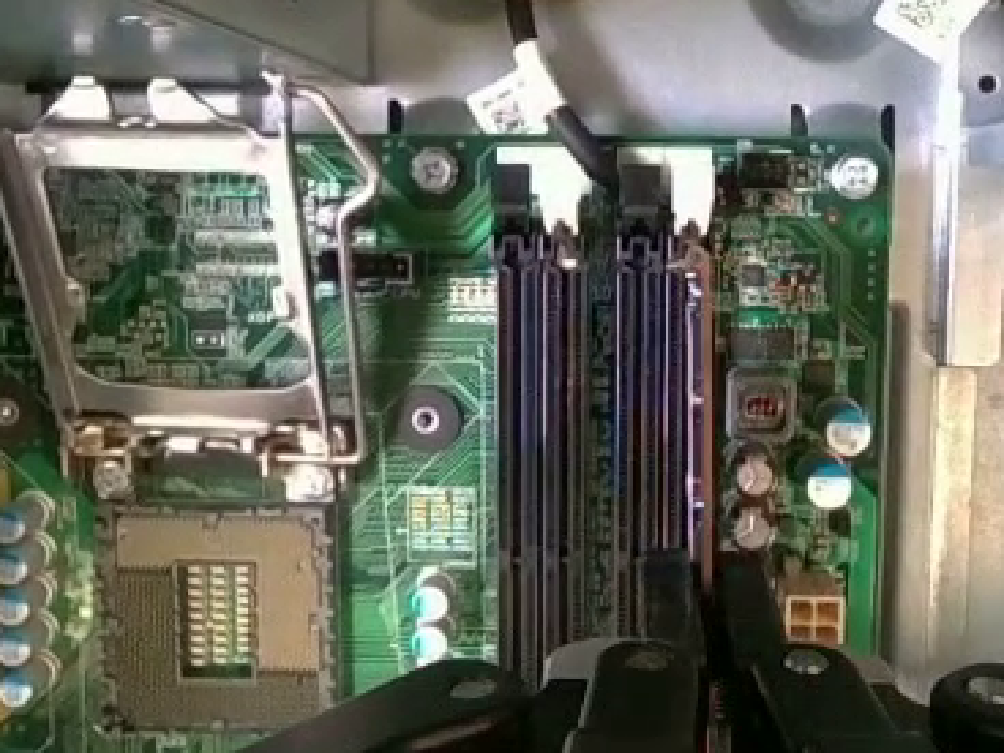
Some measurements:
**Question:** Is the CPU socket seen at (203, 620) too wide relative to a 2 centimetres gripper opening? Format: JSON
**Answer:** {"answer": true}

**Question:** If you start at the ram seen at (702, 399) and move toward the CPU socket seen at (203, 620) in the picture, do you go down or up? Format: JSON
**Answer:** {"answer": "down"}

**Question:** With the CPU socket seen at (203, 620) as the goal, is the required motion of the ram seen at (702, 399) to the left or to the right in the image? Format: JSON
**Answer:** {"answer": "left"}

